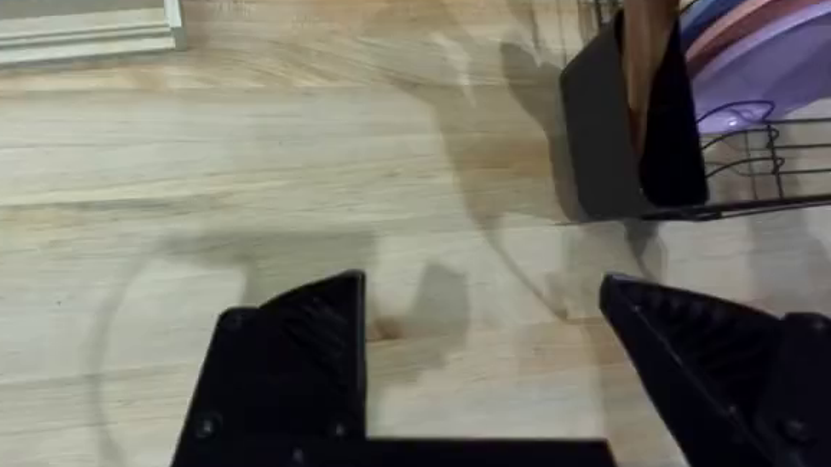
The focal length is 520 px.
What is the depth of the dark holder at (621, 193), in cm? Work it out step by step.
Physical span ≈ 14.8 cm
Edges: (614, 23), (645, 216)
Apparent span = sqrt((645 - 614)^2 + (216 - 23)^2) = 195 px
Distance from the camera = focal length * physical span / apparent span = 520 * 14.8 / 195 = 39.5 cm
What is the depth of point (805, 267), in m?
0.553
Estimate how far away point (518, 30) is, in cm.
51.1
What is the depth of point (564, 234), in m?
0.501
